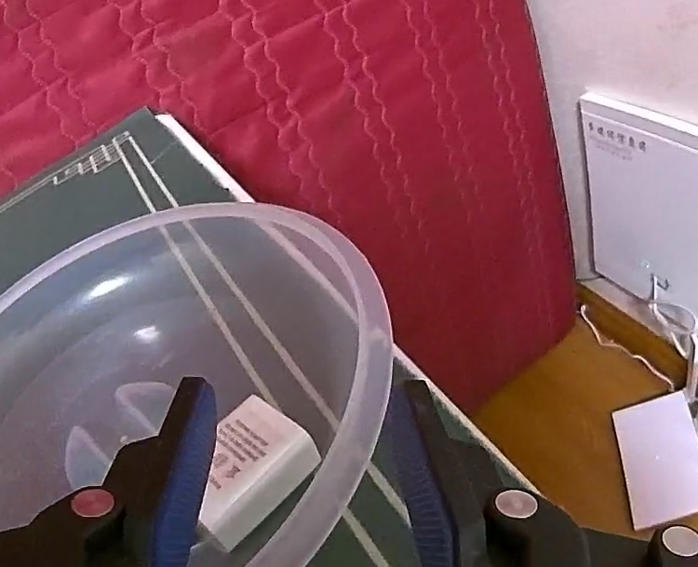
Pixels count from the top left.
Measured in 3D, the distance from the spot at pixel 253,410 to the spot at pixel 539,233 is 78.5 cm.
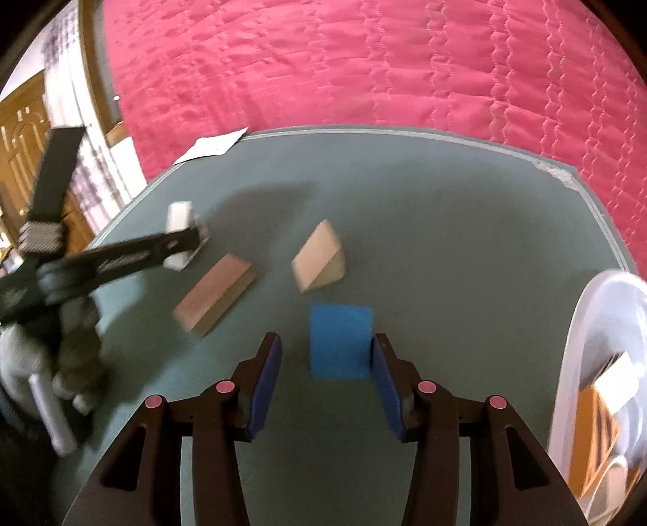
Measured in 3D, the distance from the spot at pixel 423,123 to the spot at pixel 474,150 is 10.4 cm.
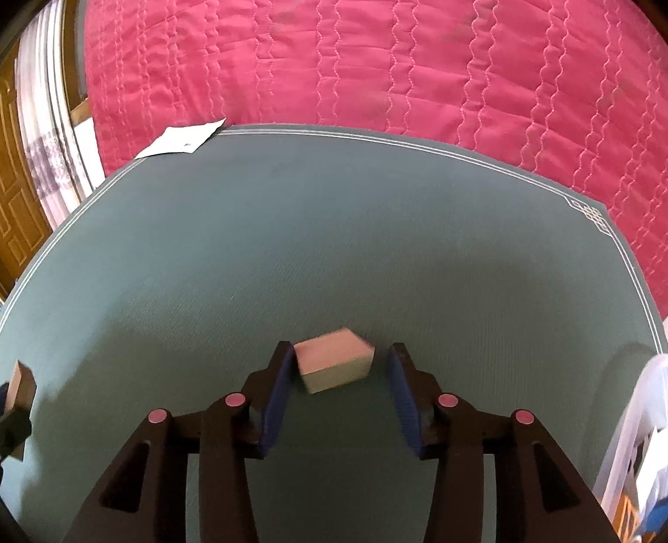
Measured in 3D, the distance from the spot at pixel 424,182 to the spot at pixel 472,120 is 15.4 cm.
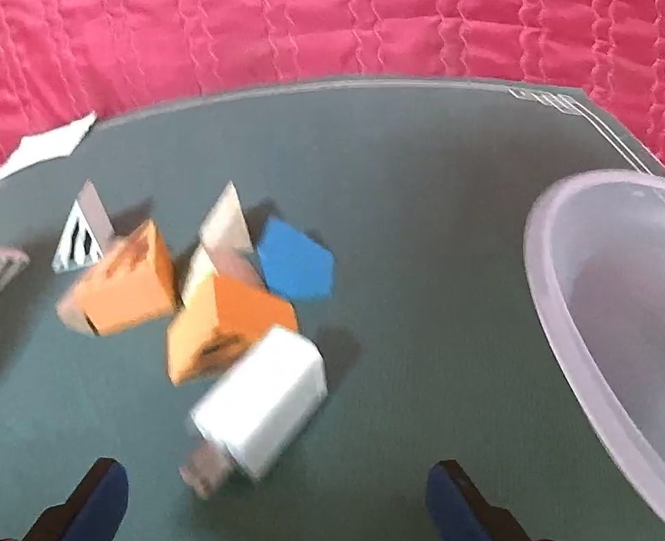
Measured in 3D, the distance from the spot at pixel 193,432 to the spot at pixel 463,454 is 10.0 cm.
